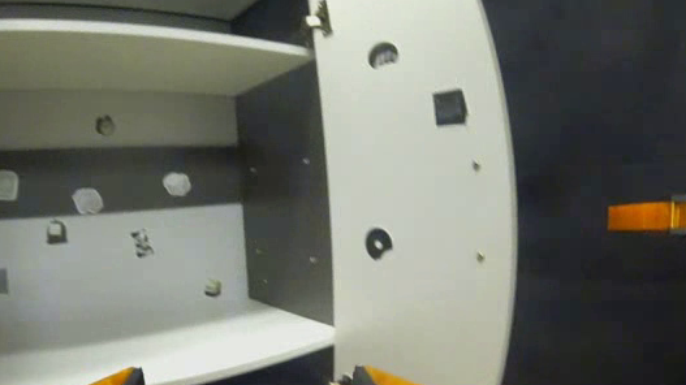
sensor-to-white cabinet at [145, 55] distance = 18.2 inches.
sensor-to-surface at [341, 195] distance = 20.7 inches.
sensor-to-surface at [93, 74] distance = 19.2 inches.
